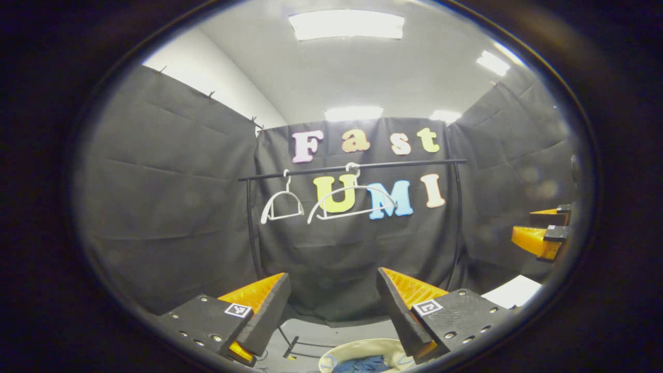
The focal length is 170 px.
Question: Which one is more in the foreground, the spot at pixel (x=398, y=103) or the spot at pixel (x=246, y=139)?
Answer: the spot at pixel (x=246, y=139)

Question: How far does the spot at pixel (x=290, y=206) lie from the point of view of this shot in m?
Answer: ~1.30 m

Question: Estimate the distance from the camera to the spot at pixel (x=368, y=281). Measure in m.
Answer: ~1.06 m

Question: delta depth the spot at pixel (x=297, y=70) vs the spot at pixel (x=256, y=189) in m?
Answer: ~0.62 m

